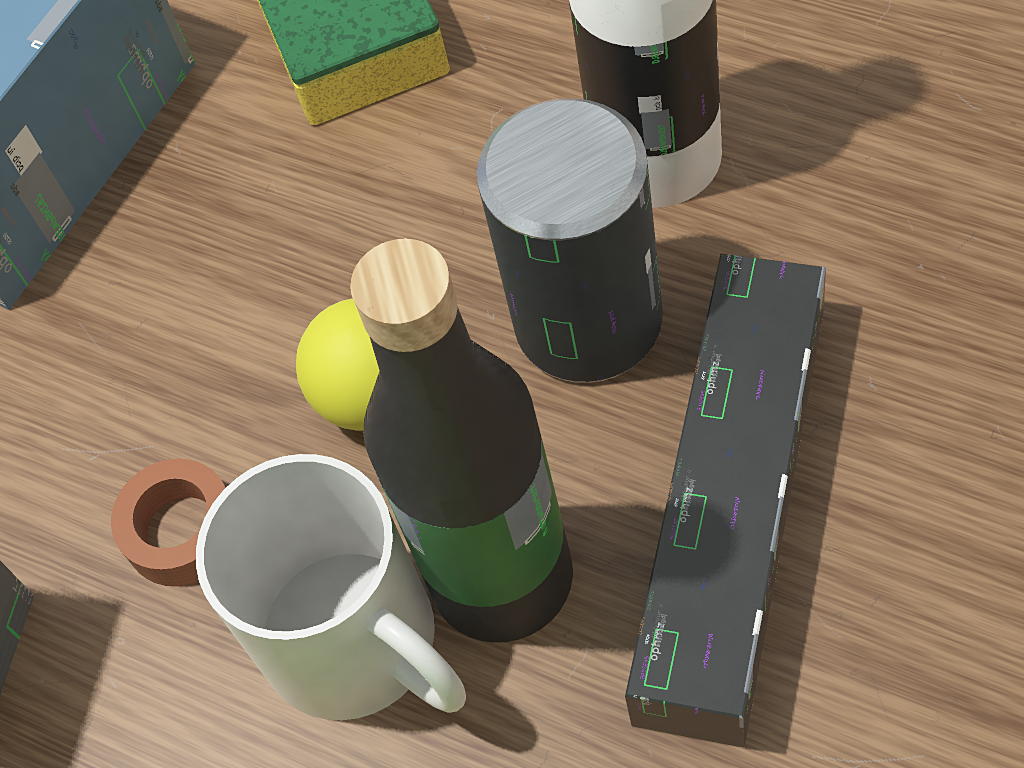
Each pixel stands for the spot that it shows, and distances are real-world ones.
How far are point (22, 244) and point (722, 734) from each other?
391 mm

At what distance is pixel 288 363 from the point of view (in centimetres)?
79.5

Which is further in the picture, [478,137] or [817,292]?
[478,137]

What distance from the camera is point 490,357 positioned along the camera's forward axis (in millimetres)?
594

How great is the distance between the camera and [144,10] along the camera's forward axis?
0.830m

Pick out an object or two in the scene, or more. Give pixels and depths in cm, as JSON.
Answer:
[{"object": "bottle", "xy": [458, 452], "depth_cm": 58.5}]

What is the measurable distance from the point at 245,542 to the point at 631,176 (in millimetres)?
206

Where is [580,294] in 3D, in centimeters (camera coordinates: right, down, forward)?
(2.7, -3.6, 70.3)

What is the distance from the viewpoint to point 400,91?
858 millimetres

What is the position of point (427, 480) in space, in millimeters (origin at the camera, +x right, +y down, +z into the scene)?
(-28, 32, 593)

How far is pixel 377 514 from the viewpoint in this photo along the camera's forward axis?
679 mm

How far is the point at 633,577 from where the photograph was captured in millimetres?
725

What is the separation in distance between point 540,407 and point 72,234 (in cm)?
24.9

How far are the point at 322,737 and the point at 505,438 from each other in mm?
185

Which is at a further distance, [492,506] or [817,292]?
[817,292]

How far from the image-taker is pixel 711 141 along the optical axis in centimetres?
78.9

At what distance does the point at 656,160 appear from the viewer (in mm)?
778
